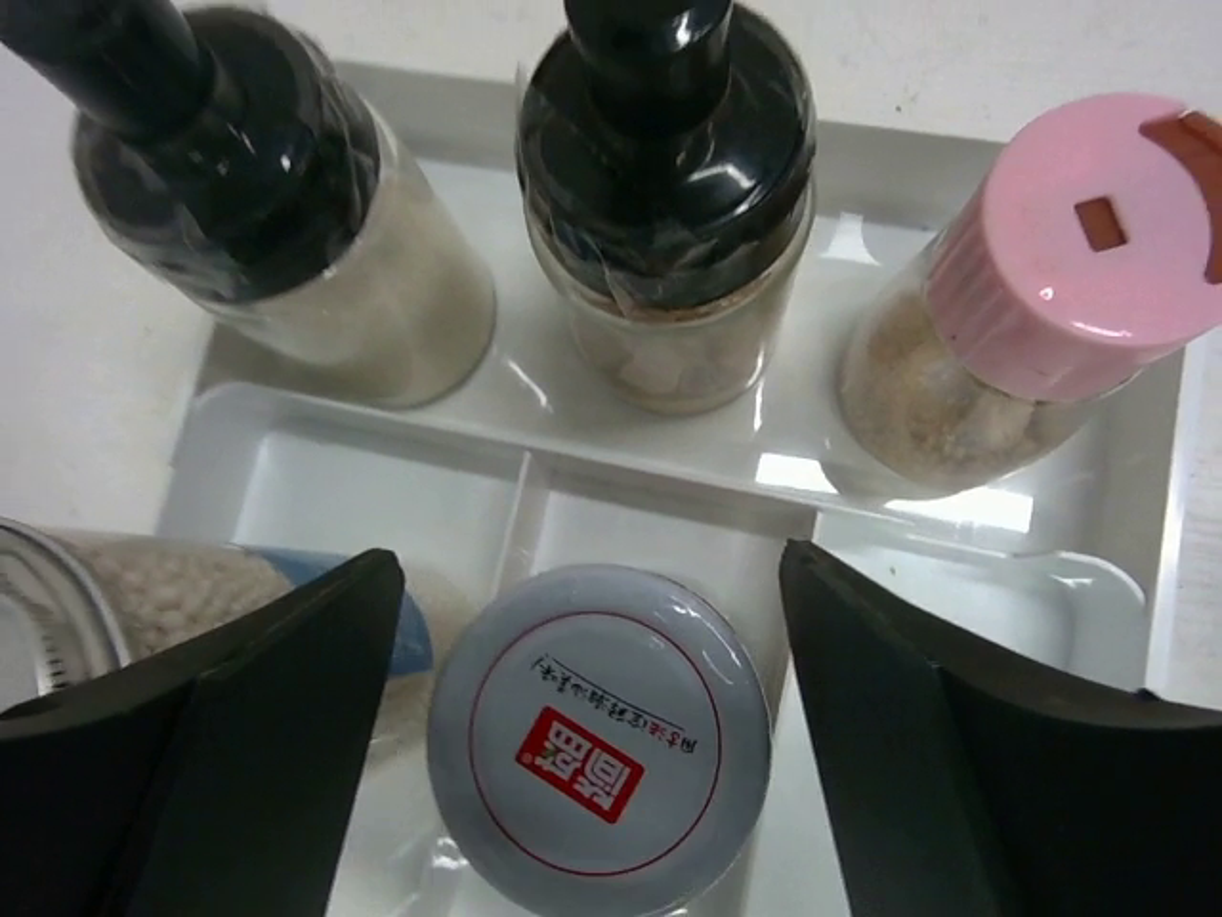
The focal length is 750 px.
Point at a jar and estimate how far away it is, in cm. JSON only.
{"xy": [1075, 272], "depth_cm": 12.4}
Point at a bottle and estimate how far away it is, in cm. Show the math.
Pixel: (231, 161)
Opposite edges: (147, 268), (350, 89)
Size in the image = √((350 − 147)² + (268 − 89)²) = 271 px
Physical size ≈ 5.6 cm
Distance = focal length × physical size ÷ size in the image = 750 × 5.6 ÷ 271 = 15.5 cm
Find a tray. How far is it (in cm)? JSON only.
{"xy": [503, 482], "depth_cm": 23.8}
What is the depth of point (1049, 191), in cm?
12.7
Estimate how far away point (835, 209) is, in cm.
24.1
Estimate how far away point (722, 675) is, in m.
0.13
